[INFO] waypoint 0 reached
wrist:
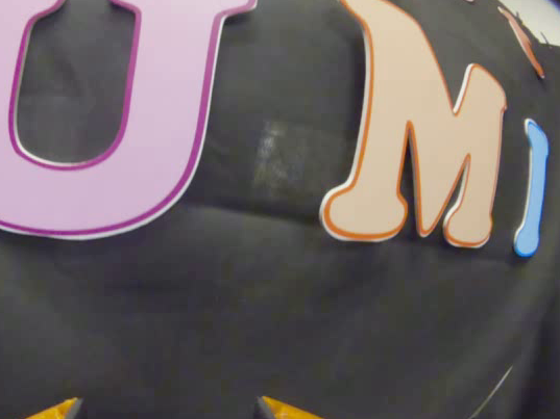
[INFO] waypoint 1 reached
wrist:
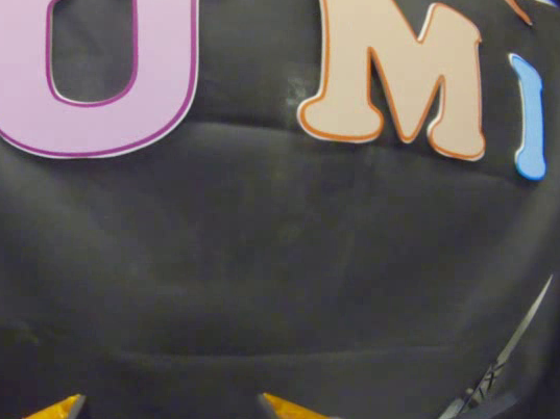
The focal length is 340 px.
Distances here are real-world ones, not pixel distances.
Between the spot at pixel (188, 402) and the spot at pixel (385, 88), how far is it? Around 50.1 cm
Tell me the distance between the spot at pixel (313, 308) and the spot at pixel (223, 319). Around 10.6 cm
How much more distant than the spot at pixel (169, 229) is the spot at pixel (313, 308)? Around 6.6 cm
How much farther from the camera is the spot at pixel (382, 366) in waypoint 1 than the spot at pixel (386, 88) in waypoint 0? 16.0 cm
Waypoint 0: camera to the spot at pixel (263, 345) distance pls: Around 32.8 cm
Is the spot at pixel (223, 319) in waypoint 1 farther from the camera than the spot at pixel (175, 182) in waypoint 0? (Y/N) Y
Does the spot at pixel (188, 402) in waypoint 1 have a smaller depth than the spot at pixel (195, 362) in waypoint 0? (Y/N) N
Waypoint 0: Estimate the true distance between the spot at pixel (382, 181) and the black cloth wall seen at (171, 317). Around 25.0 cm
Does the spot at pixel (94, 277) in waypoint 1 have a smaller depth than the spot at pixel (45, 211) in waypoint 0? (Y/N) N
